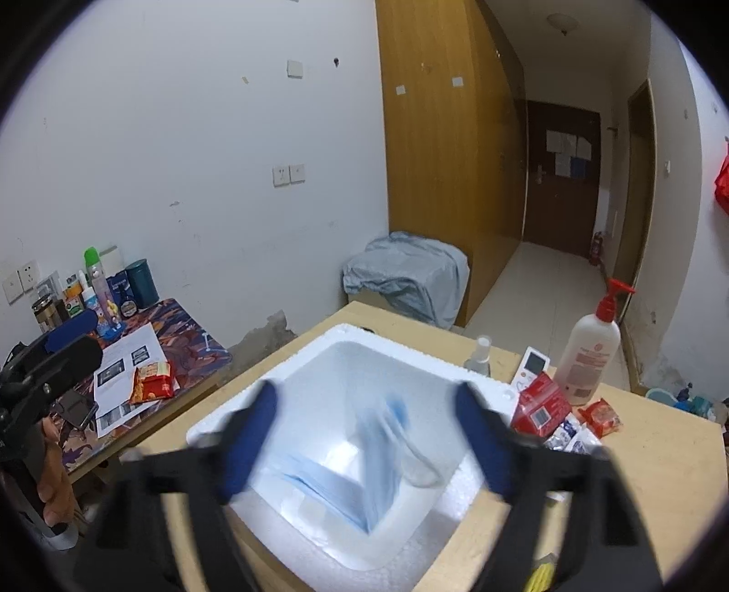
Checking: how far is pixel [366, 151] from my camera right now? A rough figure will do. 141 centimeters
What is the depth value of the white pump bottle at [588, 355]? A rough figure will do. 28 centimeters
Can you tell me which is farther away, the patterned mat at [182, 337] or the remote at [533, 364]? the patterned mat
